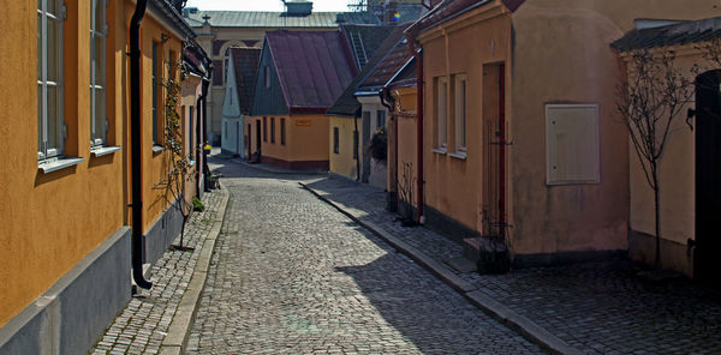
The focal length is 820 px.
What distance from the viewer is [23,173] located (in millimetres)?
4566

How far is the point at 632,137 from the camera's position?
8.96m

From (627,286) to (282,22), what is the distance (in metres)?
61.2

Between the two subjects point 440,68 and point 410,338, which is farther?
point 440,68

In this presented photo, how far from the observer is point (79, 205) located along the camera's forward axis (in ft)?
20.1

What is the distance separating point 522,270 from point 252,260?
3.87 meters

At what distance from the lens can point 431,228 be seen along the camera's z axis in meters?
13.9

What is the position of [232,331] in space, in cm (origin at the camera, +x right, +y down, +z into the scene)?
(-117, 141, 750)

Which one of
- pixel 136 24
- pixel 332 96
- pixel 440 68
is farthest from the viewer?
pixel 332 96

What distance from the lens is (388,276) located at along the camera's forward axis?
10227mm

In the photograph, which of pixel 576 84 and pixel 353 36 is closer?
pixel 576 84

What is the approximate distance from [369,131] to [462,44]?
12.8 meters

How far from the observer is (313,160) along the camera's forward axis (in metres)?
34.5

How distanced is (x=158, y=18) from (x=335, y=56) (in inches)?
1077

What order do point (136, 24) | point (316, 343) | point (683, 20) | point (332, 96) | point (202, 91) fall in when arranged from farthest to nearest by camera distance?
1. point (332, 96)
2. point (202, 91)
3. point (683, 20)
4. point (136, 24)
5. point (316, 343)

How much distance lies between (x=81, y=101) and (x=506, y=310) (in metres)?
4.31

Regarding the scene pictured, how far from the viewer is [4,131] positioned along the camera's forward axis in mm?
4172

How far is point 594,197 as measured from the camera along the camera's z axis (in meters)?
9.90

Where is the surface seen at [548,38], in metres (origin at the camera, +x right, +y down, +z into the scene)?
(2.20, -1.63, 9.66)

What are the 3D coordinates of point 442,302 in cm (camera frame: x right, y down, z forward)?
(87, 132, 868)

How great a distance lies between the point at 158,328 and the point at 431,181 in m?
7.50

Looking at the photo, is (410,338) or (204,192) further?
(204,192)

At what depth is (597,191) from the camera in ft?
32.5
